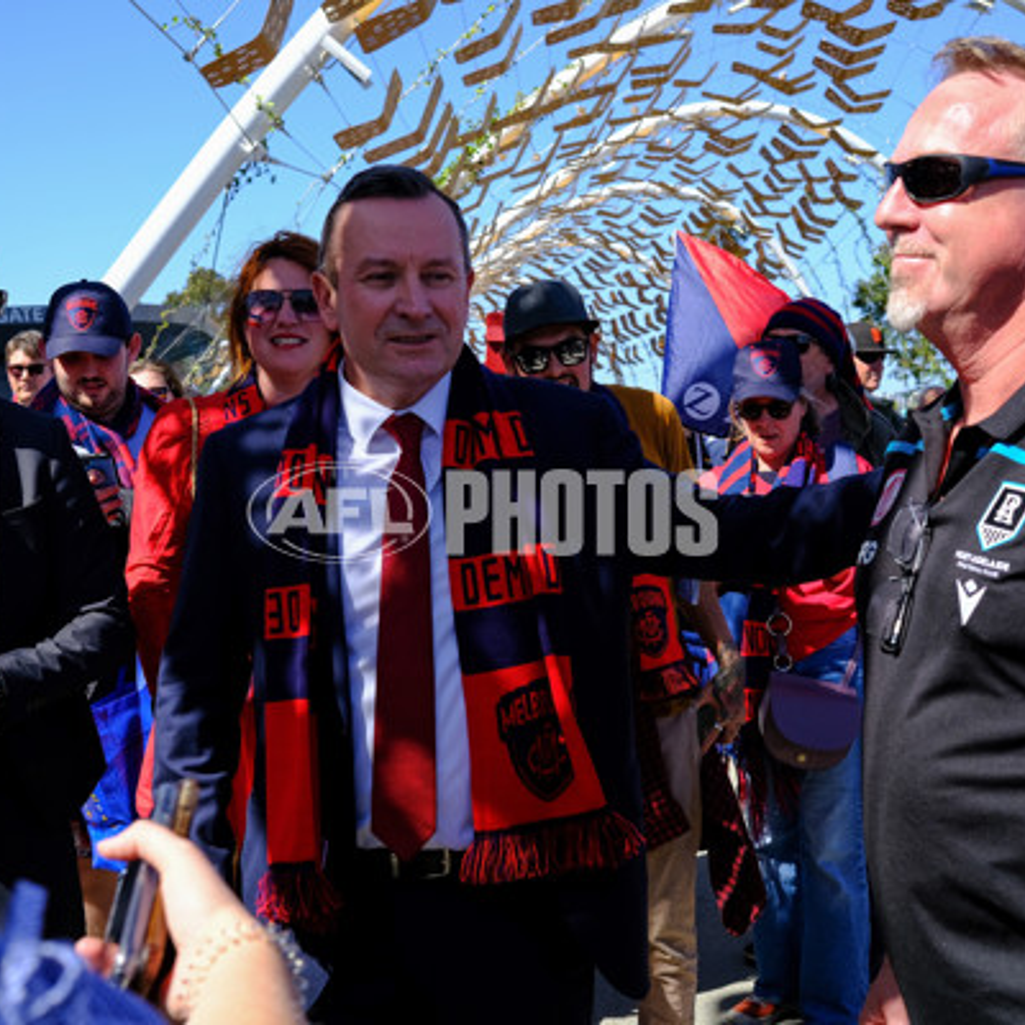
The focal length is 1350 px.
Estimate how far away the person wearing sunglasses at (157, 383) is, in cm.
822.7
